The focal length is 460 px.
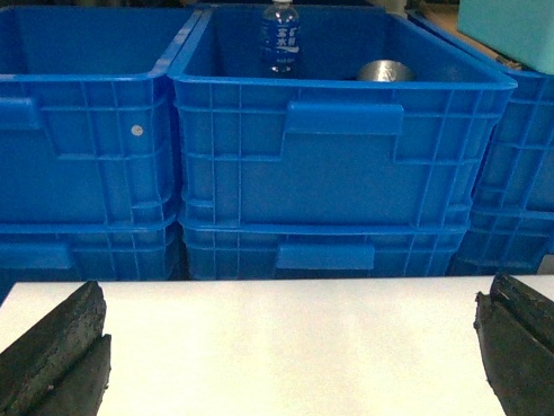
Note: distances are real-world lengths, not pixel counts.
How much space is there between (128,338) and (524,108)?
1.469ft

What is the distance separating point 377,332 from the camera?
0.435 metres

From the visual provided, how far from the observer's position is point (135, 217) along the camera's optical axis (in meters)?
0.455

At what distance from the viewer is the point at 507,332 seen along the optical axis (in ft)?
0.317

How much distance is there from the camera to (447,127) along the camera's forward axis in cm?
42.9

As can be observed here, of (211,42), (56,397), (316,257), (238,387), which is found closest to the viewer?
(56,397)

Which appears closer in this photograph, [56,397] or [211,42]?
[56,397]

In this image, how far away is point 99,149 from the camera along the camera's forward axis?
1.352 feet

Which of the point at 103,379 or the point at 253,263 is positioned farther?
the point at 253,263

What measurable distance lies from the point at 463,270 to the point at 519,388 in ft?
1.700

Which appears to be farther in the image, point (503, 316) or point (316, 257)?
point (316, 257)

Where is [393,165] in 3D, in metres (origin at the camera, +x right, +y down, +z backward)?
(0.112, -0.042, -0.446)

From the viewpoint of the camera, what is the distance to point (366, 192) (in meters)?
0.463

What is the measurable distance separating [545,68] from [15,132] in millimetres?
497

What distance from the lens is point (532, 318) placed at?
0.294 feet

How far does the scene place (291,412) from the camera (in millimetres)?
360

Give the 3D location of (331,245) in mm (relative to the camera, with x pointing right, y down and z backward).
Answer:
(57, 39, -488)

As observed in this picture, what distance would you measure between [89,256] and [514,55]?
0.495 m

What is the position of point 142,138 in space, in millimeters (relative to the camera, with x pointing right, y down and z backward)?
(-124, -64, -413)

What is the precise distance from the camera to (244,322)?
435 mm

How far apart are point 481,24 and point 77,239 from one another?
52.8 centimetres

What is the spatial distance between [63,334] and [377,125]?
365mm

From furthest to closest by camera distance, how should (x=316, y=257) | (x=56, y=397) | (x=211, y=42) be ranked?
1. (x=211, y=42)
2. (x=316, y=257)
3. (x=56, y=397)
